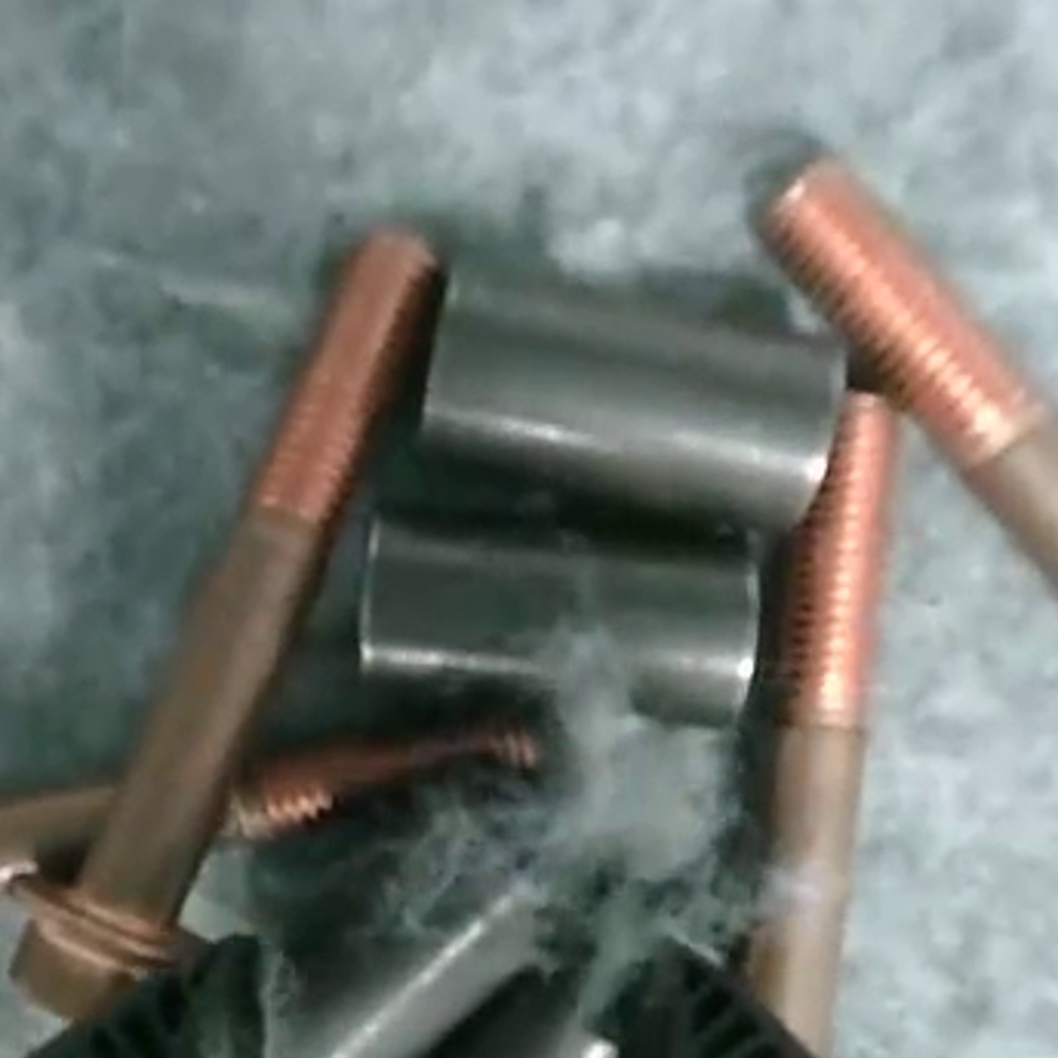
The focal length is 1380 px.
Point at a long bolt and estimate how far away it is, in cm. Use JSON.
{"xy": [103, 930], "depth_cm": 12.2}
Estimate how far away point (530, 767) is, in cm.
12.4
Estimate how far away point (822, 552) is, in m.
0.122
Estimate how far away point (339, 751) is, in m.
0.130
